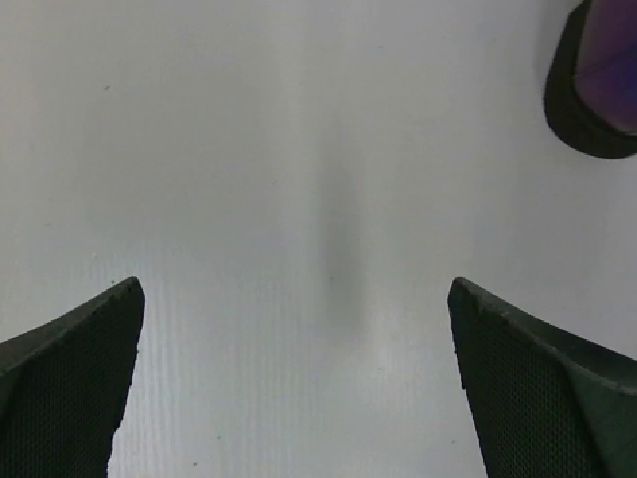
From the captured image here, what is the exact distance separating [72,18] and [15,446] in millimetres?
312

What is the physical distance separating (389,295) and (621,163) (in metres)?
0.164

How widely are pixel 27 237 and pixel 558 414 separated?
31.0 cm

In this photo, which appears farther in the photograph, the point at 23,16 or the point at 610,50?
the point at 23,16

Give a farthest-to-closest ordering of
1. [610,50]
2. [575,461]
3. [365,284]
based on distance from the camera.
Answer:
[365,284] > [610,50] > [575,461]

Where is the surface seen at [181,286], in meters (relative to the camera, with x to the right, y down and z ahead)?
(-0.082, 0.028, 0.311)

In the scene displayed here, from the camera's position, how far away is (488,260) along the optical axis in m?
0.317

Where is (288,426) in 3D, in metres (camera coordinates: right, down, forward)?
(-0.017, 0.108, 0.308)

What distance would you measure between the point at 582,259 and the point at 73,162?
0.313m

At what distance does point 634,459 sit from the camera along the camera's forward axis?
0.069 meters

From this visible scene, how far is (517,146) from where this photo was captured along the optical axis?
322 millimetres

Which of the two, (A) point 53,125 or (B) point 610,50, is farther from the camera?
(A) point 53,125

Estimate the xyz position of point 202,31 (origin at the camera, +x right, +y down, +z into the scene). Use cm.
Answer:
(-7.2, -13.0, 32.1)

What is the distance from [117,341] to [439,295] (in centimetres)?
22.3

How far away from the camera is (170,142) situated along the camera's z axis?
31.6 cm

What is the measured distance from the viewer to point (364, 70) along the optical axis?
0.322m

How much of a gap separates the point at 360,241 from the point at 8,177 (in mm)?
218

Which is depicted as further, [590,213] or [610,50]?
[590,213]

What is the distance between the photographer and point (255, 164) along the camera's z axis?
0.317 metres

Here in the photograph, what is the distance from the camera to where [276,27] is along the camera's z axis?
0.323 m

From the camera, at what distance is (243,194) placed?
1.035ft

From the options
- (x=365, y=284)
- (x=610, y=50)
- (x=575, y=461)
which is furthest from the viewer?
(x=365, y=284)

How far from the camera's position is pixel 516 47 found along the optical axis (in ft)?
1.071
